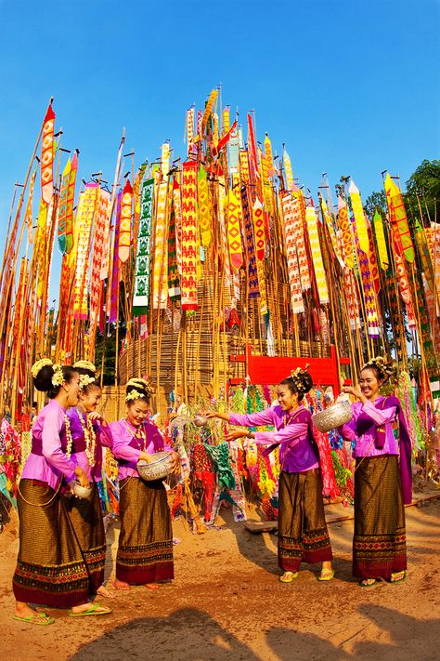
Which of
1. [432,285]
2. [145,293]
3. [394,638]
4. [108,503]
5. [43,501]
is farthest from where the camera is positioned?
[432,285]

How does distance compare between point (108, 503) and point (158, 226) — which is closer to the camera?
point (108, 503)

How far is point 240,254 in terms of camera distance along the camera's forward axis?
715cm

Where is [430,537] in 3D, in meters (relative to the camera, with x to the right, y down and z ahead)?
(1.81, 1.78, 4.79)

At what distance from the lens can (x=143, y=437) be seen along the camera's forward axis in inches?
149

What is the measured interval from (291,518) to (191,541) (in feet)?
5.22

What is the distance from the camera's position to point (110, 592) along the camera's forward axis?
3465 millimetres

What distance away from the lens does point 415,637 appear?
2539mm

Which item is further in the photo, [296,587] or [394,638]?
[296,587]

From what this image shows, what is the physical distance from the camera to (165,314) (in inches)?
381

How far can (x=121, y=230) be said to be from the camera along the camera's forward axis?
6.67 m

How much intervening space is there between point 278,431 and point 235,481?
1.87m

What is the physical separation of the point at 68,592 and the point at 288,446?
1.61 m

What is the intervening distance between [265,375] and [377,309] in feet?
7.00

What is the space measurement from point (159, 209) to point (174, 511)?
141 inches

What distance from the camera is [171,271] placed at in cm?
738

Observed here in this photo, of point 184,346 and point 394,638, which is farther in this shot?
point 184,346

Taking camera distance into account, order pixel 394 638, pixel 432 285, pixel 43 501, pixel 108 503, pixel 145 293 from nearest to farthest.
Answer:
pixel 394 638, pixel 43 501, pixel 108 503, pixel 145 293, pixel 432 285

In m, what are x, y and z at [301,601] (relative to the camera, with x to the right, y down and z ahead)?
(0.47, 1.57, 3.24)

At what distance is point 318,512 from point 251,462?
192cm

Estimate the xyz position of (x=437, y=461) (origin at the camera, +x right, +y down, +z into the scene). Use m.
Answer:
(2.76, 1.66, 7.06)

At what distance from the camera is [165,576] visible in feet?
12.1

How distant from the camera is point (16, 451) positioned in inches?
202
